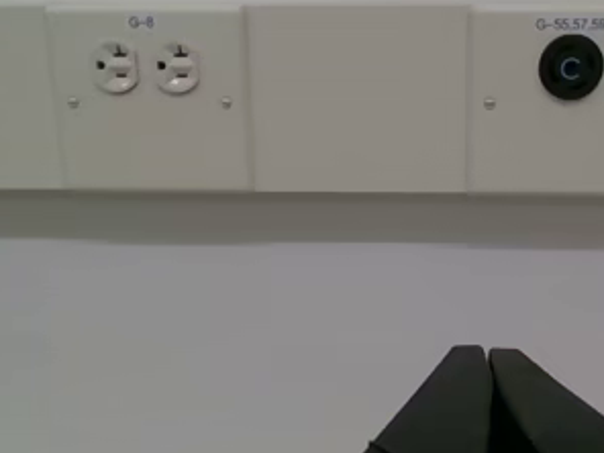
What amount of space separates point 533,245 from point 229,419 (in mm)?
239

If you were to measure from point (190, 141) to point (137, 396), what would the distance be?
195 mm

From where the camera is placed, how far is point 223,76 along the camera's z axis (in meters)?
0.448

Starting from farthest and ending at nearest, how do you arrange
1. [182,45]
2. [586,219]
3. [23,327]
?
[23,327] → [586,219] → [182,45]

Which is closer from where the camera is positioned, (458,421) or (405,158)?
(458,421)

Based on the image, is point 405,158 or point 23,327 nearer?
point 405,158

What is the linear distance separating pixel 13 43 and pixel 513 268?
0.322m

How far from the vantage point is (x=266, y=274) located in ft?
1.716

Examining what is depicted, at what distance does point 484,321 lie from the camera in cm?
52.3

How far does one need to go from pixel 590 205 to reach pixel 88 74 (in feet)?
1.012

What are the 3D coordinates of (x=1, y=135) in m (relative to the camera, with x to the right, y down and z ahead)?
(-0.165, -0.050, 0.468)

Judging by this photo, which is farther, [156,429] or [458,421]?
[156,429]

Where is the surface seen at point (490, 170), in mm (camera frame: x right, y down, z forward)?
(111, -33, 460)

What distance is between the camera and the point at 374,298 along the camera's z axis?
523 millimetres

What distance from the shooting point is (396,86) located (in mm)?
447

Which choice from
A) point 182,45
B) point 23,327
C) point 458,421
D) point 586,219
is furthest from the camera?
point 23,327

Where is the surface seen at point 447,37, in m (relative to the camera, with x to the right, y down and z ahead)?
(0.081, -0.105, 0.436)

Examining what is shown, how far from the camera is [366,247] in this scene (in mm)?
513

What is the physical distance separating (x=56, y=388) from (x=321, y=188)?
235 millimetres

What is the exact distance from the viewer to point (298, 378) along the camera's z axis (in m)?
0.545

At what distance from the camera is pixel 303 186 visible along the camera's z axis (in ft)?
1.546

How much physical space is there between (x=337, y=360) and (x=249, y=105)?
187mm

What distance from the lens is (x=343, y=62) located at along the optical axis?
1.459 feet
